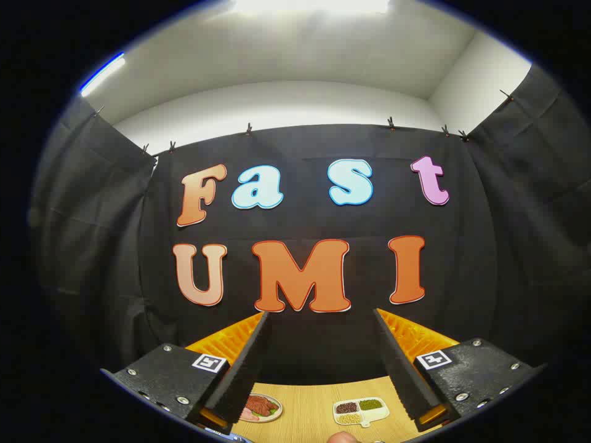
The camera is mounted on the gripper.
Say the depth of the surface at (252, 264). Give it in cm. 72 cm.
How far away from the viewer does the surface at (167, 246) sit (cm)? 83 cm.
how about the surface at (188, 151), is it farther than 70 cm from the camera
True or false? True.
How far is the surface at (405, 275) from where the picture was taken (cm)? 61 cm.
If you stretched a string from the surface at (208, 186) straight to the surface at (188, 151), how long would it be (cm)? 36 cm.
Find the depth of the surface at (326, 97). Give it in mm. 1595 mm.
